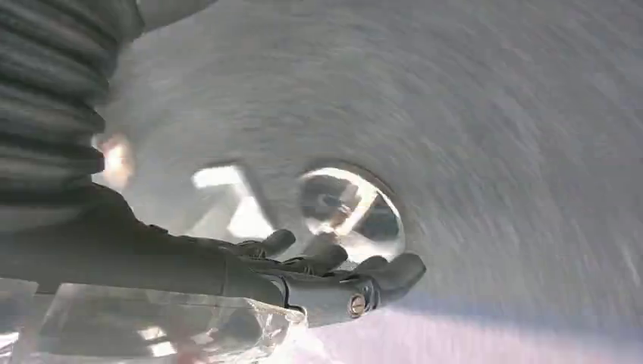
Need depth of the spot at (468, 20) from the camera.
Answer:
It's roughly 19.8 inches from the lens.
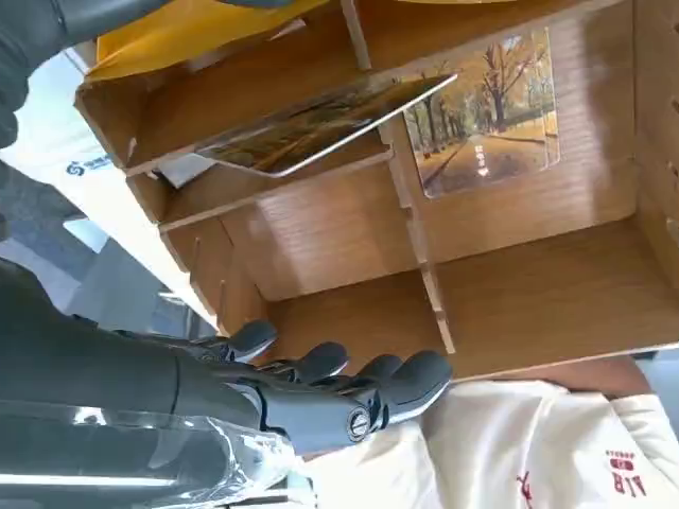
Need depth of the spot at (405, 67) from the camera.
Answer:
It's roughly 5.5 inches from the lens.
